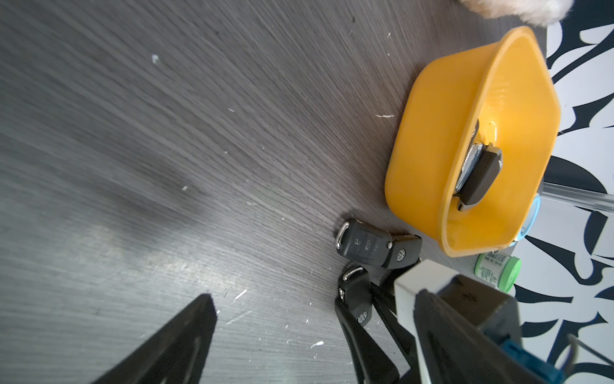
Say how far the tool tip is from the yellow box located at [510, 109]. (Unit: mm) A rough figure will do. Don't use digits.
Three hundred fourteen millimetres.
How far forward, along the gripper's axis, is the black car key located at [363, 243] from the tips of the jaws, in mm? A rough figure will do. Don't use digits.
Eighty-five millimetres.
Is the black car key located at [363, 243] sitting left or right of the fingertips?
Right.
